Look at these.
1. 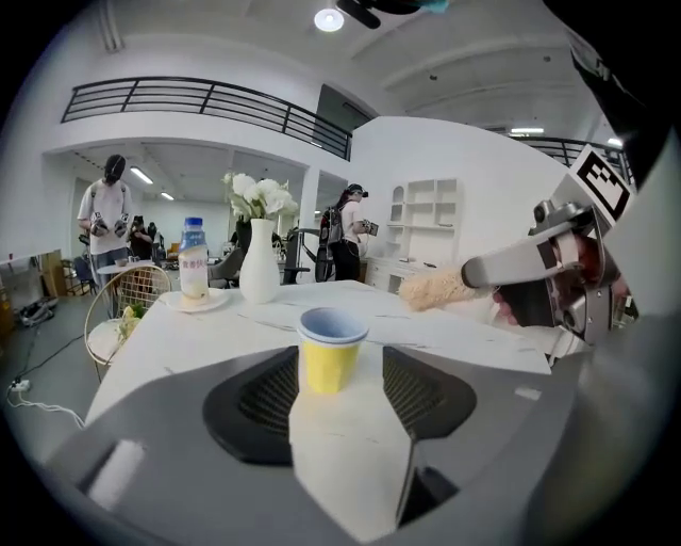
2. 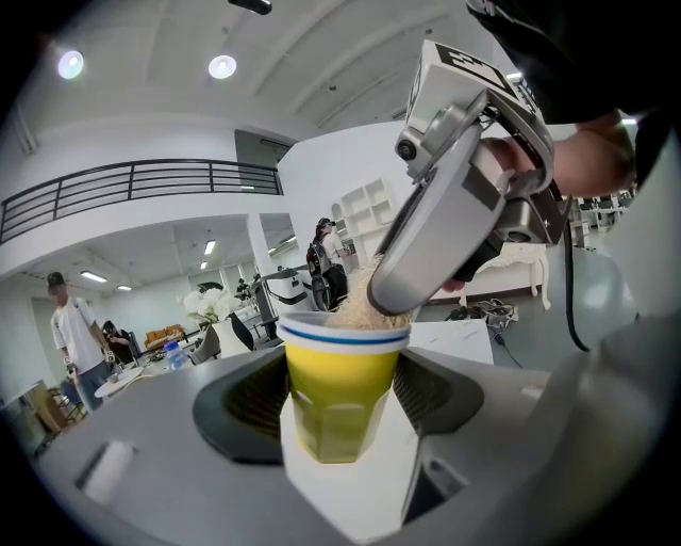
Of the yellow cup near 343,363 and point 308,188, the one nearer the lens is the yellow cup near 343,363.
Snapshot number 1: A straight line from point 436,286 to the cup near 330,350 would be 0.11 m long.
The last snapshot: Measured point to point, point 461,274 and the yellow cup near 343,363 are 0.10 m apart.
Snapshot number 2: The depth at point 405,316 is 0.08 m.
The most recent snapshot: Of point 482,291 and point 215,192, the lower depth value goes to point 482,291.
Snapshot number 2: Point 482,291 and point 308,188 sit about 3.26 m from each other.
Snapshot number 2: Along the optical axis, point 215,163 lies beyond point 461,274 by 2.25 m.
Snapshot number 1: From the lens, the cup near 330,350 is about 0.13 m away.
